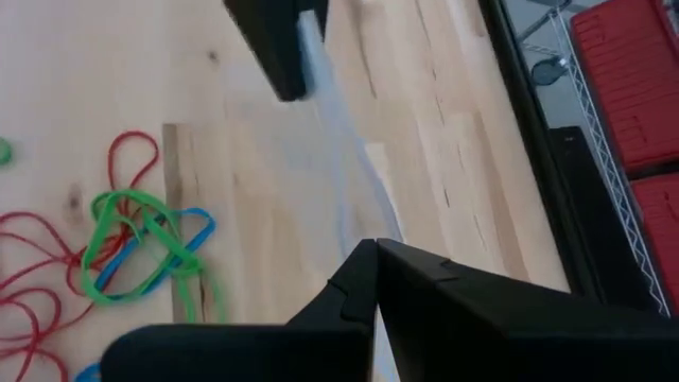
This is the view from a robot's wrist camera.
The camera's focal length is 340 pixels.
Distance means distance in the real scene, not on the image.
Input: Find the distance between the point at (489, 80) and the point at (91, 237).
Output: 40.1 centimeters
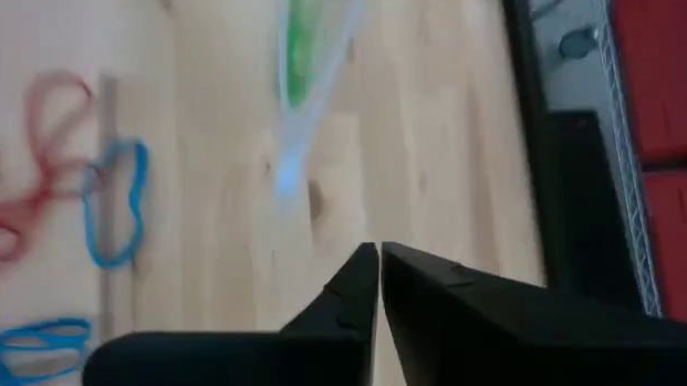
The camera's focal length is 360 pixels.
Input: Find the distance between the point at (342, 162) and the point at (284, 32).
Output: 11.0 centimeters
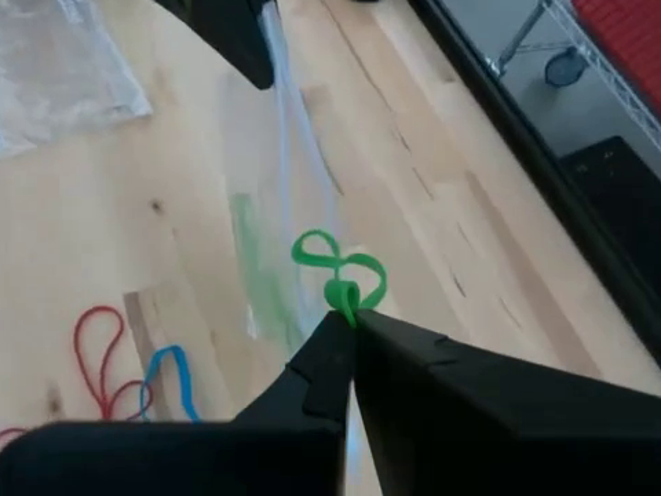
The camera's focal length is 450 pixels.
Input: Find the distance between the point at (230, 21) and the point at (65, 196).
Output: 22.5 centimeters
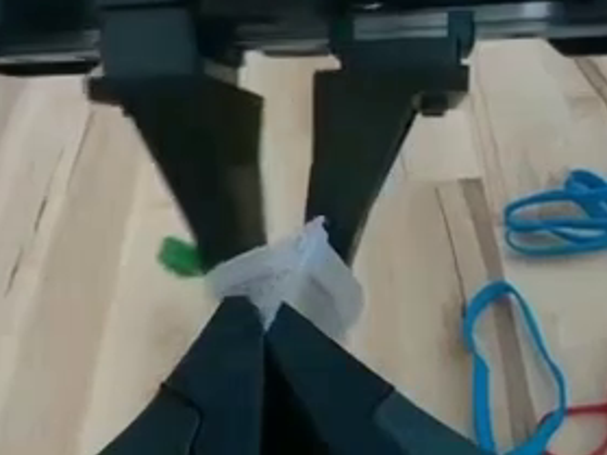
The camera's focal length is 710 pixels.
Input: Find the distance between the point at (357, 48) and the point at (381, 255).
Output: 18.3 centimeters
